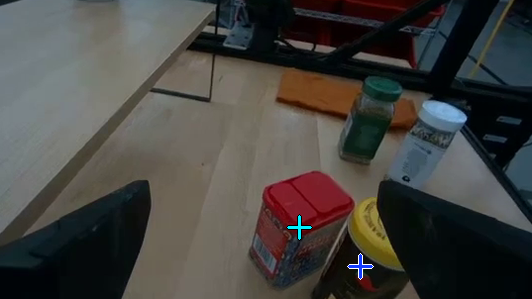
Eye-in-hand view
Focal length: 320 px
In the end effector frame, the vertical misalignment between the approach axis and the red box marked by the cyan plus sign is 79 mm down.
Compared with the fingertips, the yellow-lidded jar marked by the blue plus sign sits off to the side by 67 mm to the right.
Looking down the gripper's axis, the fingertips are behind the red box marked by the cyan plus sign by 95 mm.
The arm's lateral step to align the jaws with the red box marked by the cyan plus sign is 34 mm to the right.
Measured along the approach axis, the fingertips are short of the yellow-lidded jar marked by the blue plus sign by 66 mm.
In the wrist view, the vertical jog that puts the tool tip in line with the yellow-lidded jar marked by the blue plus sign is 88 mm down.
